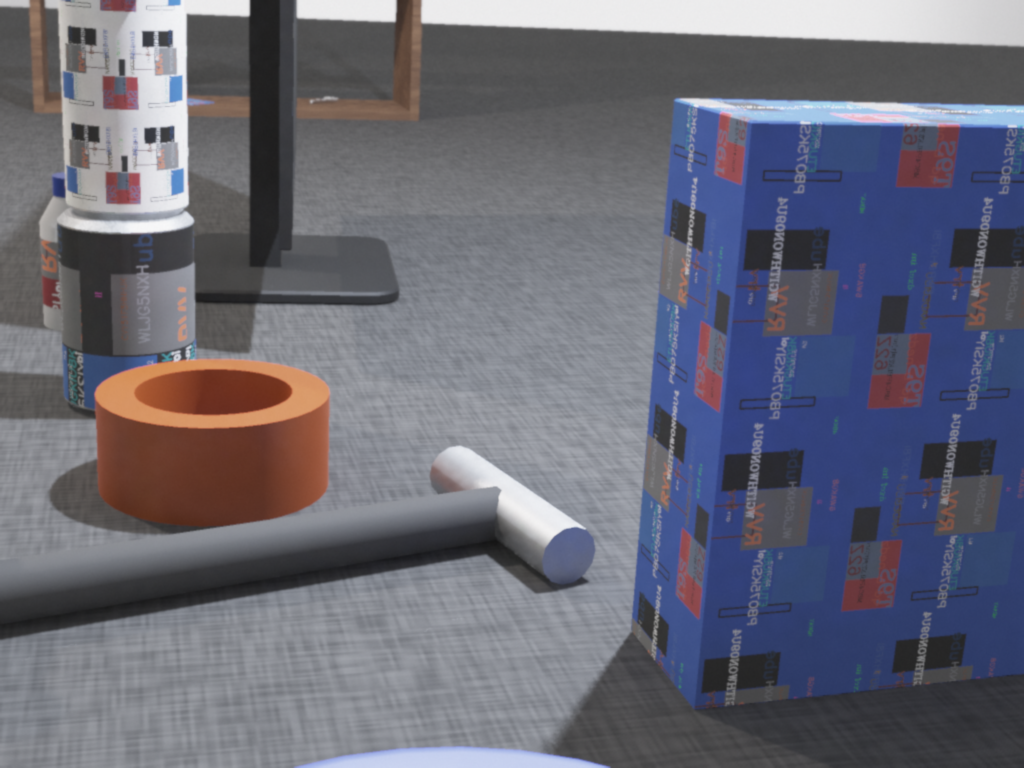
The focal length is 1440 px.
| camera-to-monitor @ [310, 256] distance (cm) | 119.0 |
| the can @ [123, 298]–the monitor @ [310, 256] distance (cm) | 41.6 |
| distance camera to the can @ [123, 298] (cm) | 78.1 |
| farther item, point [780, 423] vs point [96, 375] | point [96, 375] |
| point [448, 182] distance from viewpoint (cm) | 166.4 |
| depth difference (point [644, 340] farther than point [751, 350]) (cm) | 53.8 |
